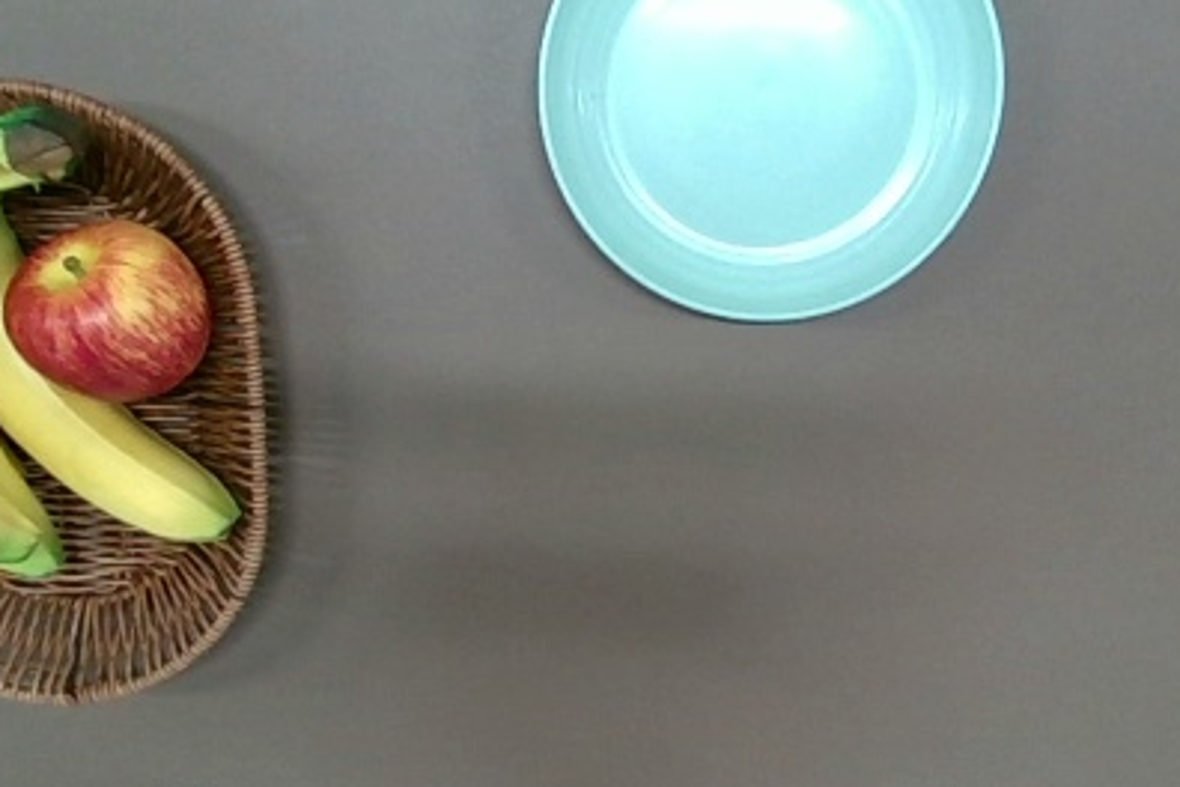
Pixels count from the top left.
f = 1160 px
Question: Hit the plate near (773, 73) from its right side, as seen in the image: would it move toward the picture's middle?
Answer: yes

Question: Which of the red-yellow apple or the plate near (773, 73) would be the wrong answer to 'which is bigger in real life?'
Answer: the red-yellow apple

